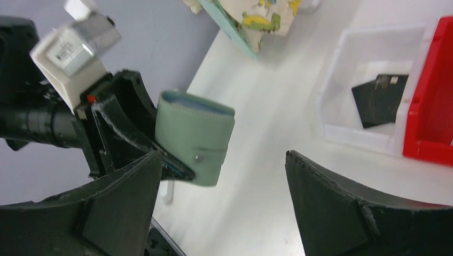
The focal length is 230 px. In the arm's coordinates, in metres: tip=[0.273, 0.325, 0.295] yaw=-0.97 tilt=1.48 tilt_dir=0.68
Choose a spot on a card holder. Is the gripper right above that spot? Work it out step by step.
Card holder: at (195, 120)
Going straight down, the gripper lands at: (342, 220)
Gap right in the image ≈ -0.040 m
Gap up in the image ≈ 0.050 m
Image right, in the arm's axes = (cos(yaw), sin(yaw)) = (cos(-0.97), sin(-0.97)) = (0.565, -0.825)
Image up, in the arm's axes = (-sin(yaw), cos(yaw)) = (0.825, 0.565)
Move = gap right × image right + gap up × image up = -0.040 × (0.565, -0.825) + 0.050 × (0.825, 0.565) = (0.019, 0.061) m
New position = tip + move = (0.273, 0.325) + (0.019, 0.061) = (0.292, 0.386) m
Length of the move = √(0.019² + 0.061²) = 0.064 m
Lined up (within 0.02 m)? 0.064 ≥ 0.02, so no
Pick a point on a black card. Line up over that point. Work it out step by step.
Black card: at (378, 94)
Going straight down, the gripper lands at: (342, 220)
Gap right in the image ≈ 0.105 m
Gap up in the image ≈ 0.183 m
Image right, in the arm's axes = (cos(yaw), sin(yaw)) = (cos(-0.97), sin(-0.97)) = (0.565, -0.825)
Image up, in the arm's axes = (-sin(yaw), cos(yaw)) = (0.825, 0.565)
Move = gap right × image right + gap up × image up = 0.105 × (0.565, -0.825) + 0.183 × (0.825, 0.565) = (0.210, 0.017) m
New position = tip + move = (0.273, 0.325) + (0.210, 0.017) = (0.483, 0.342) m
Length of the move = √(0.210² + 0.017²) = 0.211 m
Lined up to begin with (within 0.02 m)? 0.211 ≥ 0.02, so no
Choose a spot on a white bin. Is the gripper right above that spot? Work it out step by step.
White bin: at (376, 50)
Going straight down, the gripper lands at: (342, 220)
Gap right in the image ≈ 0.127 m
Gap up in the image ≈ 0.247 m
Image right, in the arm's axes = (cos(yaw), sin(yaw)) = (cos(-0.97), sin(-0.97)) = (0.565, -0.825)
Image up, in the arm's axes = (-sin(yaw), cos(yaw)) = (0.825, 0.565)
Move = gap right × image right + gap up × image up = 0.127 × (0.565, -0.825) + 0.247 × (0.825, 0.565) = (0.276, 0.035) m
New position = tip + move = (0.273, 0.325) + (0.276, 0.035) = (0.549, 0.360) m
Length of the move = √(0.276² + 0.035²) = 0.278 m
Lined up (within 0.02 m)? 0.278 ≥ 0.02, so no
